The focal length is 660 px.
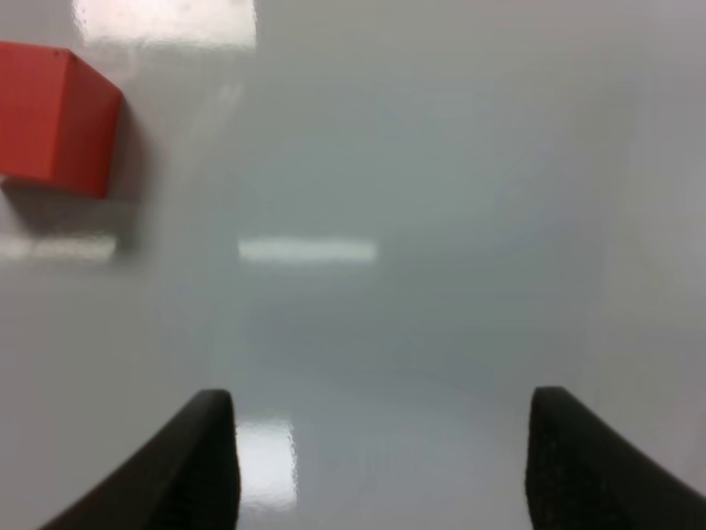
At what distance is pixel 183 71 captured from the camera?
714 millimetres

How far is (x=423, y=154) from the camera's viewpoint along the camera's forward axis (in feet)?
2.42

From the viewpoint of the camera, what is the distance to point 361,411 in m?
0.73

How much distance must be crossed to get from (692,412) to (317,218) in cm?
48.1

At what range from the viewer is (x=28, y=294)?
0.70m

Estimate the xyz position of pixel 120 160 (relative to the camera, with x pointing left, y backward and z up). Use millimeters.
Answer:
(243, -709, 115)

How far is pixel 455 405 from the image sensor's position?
2.430 feet

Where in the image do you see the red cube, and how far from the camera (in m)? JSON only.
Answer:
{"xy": [56, 116], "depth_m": 0.604}

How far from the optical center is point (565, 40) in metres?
0.75

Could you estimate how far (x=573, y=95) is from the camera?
0.75m

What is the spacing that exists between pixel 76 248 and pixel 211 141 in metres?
0.18

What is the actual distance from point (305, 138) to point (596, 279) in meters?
0.36

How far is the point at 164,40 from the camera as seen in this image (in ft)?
2.34

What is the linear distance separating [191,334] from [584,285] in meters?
0.44

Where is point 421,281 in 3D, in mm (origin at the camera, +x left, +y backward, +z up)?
(-79, -737, -13)
